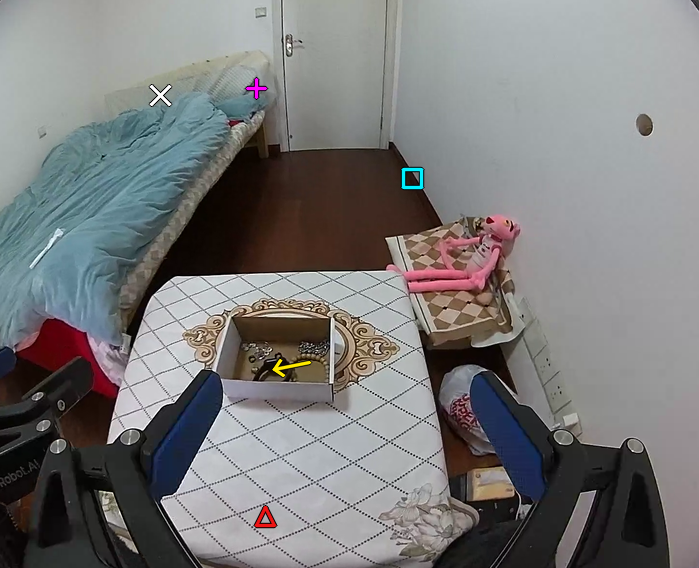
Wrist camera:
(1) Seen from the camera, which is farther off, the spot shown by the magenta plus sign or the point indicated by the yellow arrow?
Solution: The spot shown by the magenta plus sign is the more distant one.
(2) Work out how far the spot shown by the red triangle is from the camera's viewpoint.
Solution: 1.0 ft or so.
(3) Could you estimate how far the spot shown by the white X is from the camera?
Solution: 5.4 ft, roughly.
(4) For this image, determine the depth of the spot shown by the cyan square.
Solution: Depth: 6.2 ft.
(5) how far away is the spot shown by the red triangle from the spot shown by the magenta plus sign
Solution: Roughly 7.7 ft in a straight line.
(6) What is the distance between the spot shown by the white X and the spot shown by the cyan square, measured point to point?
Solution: About 6.8 ft apart.
